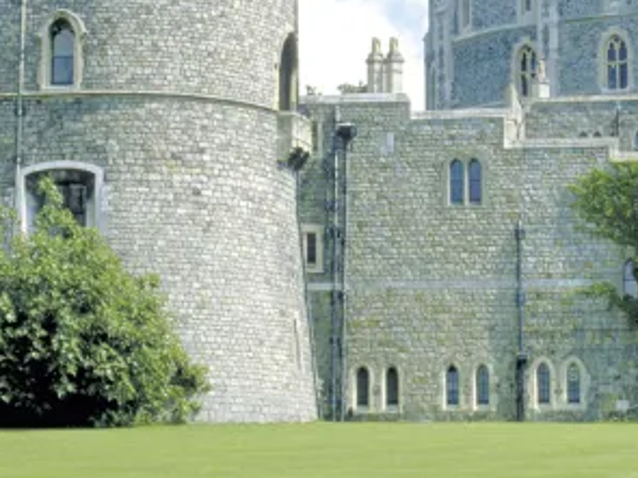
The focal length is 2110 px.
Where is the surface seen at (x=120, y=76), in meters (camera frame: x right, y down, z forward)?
(-4.35, -3.56, 46.68)

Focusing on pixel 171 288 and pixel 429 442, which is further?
pixel 171 288

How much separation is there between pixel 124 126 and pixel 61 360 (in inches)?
297

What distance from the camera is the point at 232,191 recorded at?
4778 cm

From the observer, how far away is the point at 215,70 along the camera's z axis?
47.4 metres

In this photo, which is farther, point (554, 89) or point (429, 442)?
point (554, 89)

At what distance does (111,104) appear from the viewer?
46.7m

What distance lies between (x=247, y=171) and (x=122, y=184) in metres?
3.18

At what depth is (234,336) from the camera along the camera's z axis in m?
47.4

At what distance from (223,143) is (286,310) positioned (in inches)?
181

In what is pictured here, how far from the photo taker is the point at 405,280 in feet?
179

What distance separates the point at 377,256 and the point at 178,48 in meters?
10.2

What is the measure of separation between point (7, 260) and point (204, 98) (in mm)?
7145

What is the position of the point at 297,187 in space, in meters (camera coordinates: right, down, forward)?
(-0.55, -1.32, 53.93)

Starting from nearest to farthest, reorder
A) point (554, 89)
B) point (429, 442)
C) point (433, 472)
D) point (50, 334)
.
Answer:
point (433, 472), point (429, 442), point (50, 334), point (554, 89)

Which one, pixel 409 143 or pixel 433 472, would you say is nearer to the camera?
pixel 433 472

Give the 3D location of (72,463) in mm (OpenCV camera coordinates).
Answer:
(-2898, 2649, 25480)

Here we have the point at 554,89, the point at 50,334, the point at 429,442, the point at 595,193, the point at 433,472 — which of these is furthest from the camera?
the point at 554,89

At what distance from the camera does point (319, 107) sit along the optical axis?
55399mm

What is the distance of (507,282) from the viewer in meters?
54.2

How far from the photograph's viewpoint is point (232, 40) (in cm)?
4784

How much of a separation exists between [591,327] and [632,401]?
2.14m

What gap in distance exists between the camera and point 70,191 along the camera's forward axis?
4700cm
